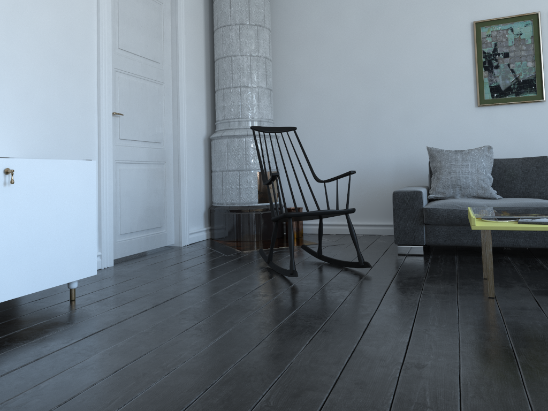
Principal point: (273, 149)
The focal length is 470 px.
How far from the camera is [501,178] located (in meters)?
3.95

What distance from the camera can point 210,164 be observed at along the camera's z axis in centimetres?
492

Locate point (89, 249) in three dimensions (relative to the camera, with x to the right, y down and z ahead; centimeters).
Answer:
(-97, 53, 248)

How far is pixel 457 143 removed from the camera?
4490 millimetres

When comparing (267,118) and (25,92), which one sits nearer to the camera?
(25,92)

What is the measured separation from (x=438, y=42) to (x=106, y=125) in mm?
3174

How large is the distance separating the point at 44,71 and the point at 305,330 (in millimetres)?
2253

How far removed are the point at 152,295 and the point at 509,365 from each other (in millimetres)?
1742

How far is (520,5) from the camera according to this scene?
435cm

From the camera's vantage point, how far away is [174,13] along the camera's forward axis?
4.42m

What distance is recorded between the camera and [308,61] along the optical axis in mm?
5059

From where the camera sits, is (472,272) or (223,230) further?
(223,230)

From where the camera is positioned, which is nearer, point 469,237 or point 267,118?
point 469,237

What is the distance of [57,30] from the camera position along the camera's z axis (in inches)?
121

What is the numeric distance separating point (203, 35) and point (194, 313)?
3.37 meters

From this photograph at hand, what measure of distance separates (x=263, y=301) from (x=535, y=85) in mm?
3378

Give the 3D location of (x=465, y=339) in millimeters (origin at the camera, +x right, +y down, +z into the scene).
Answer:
(705, 699, 1732)

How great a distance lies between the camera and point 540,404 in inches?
48.7

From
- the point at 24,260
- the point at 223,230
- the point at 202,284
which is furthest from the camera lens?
the point at 223,230

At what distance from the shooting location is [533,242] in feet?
10.5

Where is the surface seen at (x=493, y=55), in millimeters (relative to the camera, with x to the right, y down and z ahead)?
(2052, -880, 4412)

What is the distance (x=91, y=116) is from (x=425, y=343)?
2619 millimetres

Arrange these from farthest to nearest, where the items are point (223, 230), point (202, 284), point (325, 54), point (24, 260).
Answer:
point (325, 54), point (223, 230), point (202, 284), point (24, 260)
